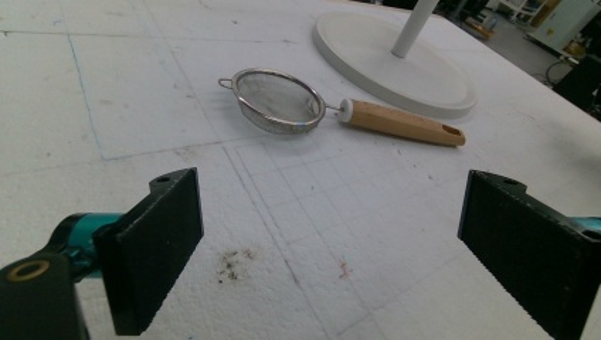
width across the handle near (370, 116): 0.019 m.
